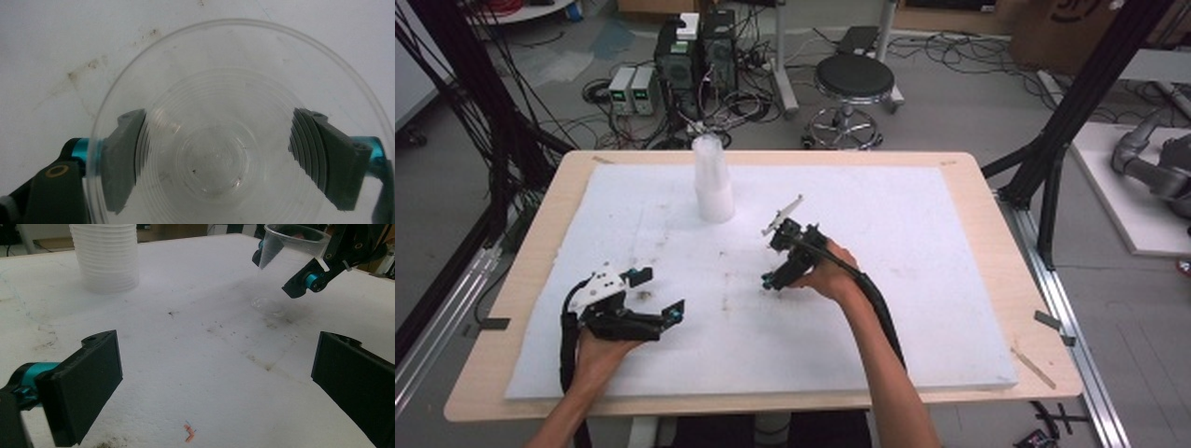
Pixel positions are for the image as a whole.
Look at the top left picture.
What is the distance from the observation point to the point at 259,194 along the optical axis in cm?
13.4

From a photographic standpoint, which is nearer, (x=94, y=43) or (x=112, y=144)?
(x=112, y=144)

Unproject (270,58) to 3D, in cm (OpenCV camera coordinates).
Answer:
(5.7, -4.1, 15.7)

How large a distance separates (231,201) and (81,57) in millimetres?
149

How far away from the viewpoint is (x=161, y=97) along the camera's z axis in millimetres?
146

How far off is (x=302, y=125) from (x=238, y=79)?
0.204 feet

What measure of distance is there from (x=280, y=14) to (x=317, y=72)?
0.056 m

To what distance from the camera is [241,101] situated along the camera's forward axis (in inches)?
5.83

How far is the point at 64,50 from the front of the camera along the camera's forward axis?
5.99 inches

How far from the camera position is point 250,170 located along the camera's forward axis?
0.450ft

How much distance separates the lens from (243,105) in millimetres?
148

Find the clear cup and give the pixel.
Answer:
(237, 121)

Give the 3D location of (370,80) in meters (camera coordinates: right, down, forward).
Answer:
(0.134, -0.024, 0.156)

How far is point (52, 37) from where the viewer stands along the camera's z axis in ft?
0.506

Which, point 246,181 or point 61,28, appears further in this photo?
point 61,28

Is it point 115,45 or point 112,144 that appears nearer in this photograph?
point 112,144

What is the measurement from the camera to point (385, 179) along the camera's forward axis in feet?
0.220
